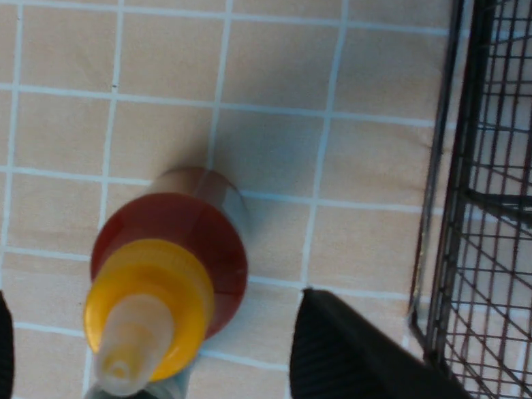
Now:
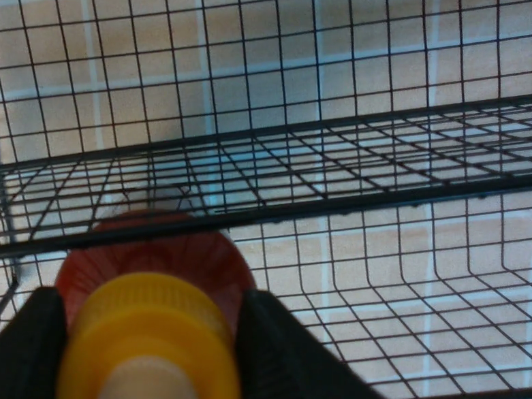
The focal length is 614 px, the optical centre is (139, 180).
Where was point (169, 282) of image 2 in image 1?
on the gripper
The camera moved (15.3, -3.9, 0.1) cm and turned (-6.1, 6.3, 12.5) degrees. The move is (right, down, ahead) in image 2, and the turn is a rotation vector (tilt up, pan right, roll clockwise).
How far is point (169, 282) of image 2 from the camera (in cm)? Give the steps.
In image 1: it moves with the camera, so can't triangulate
Estimated depth ≈ 10.8 cm
